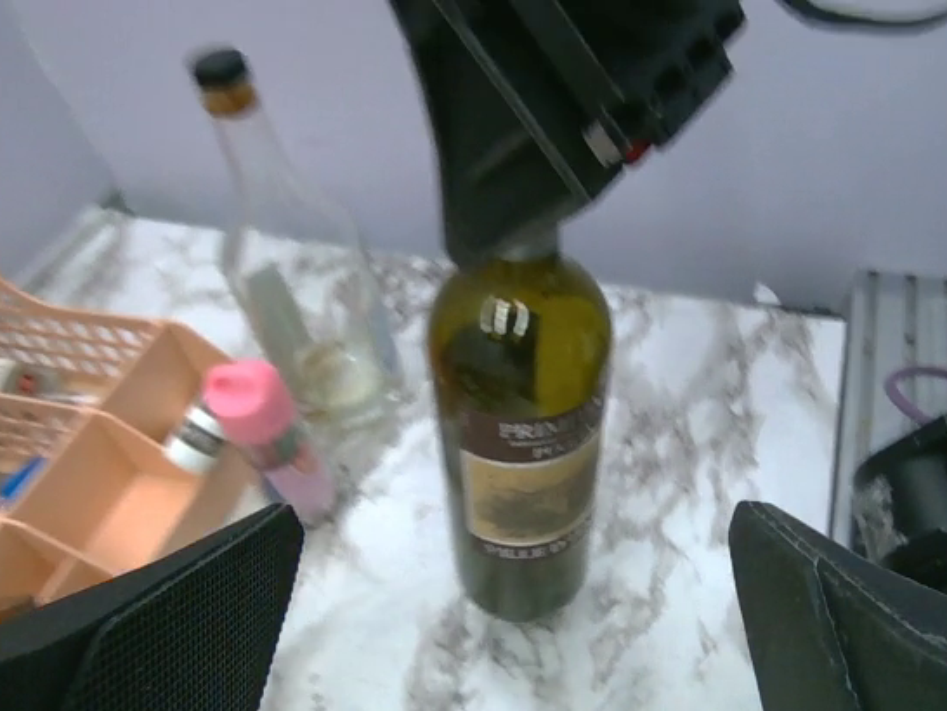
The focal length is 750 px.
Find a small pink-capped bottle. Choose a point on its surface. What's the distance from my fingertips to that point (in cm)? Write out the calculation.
Where the fingertips would meet: pixel (513, 520), depth ≈ 14.9 cm
Small pink-capped bottle: pixel (248, 403), depth ≈ 40.4 cm
Ahead = object depth - fingertip depth = 40.4 - 14.9 = 25.5 cm
Right of the fingertips ≈ -15.5 cm
Down from the fingertips ≈ -3.1 cm
Straight-line distance = √(ahead² + right² + down²) = √(25.5² + (-15.5)² + (-3.1)²) = 30.0 cm
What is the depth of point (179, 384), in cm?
52.8
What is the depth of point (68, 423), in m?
0.48
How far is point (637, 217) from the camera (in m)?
0.63
